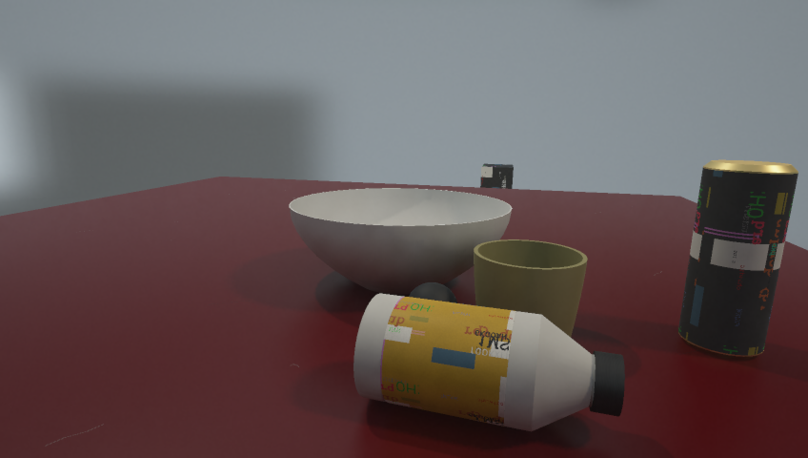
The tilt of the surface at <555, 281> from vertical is 3 degrees.
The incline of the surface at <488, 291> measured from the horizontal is 85 degrees.
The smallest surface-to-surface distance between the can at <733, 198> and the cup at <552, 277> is 7.5 centimetres.
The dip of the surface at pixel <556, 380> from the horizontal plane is 72 degrees.
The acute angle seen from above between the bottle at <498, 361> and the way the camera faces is 72 degrees.
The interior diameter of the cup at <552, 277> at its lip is 7.5 centimetres.
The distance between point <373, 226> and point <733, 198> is 24.7 centimetres.
